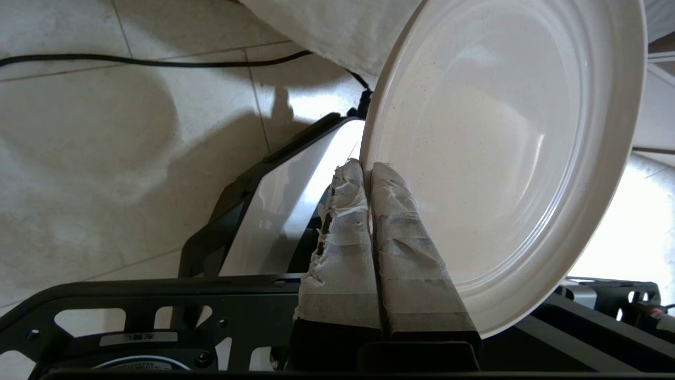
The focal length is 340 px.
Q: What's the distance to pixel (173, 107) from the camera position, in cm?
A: It's 57.8 cm away.
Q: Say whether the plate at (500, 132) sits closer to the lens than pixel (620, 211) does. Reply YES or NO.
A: YES.
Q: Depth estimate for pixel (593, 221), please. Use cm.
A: Estimated at 20.3 cm.
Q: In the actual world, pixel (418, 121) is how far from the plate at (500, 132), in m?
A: approx 0.056 m
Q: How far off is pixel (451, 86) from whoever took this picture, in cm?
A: I'd estimate 16.7 cm.
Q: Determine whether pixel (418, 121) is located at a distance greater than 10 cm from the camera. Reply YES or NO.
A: YES.
